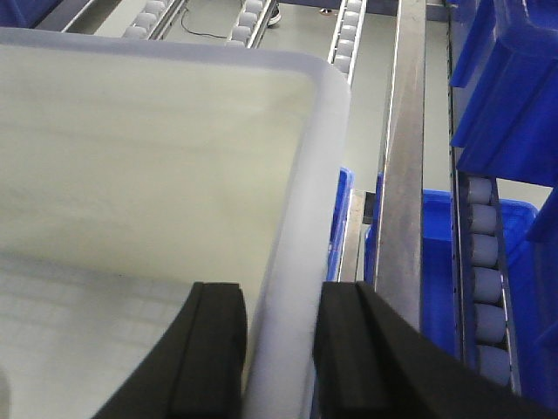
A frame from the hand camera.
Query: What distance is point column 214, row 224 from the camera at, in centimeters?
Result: 27.8 centimeters
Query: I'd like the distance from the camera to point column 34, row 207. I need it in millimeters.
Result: 306 millimeters
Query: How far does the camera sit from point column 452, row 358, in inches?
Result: 3.2 inches
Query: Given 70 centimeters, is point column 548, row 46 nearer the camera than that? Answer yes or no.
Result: yes
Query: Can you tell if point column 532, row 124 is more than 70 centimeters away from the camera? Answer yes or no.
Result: no
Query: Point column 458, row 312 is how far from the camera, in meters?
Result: 0.402 meters
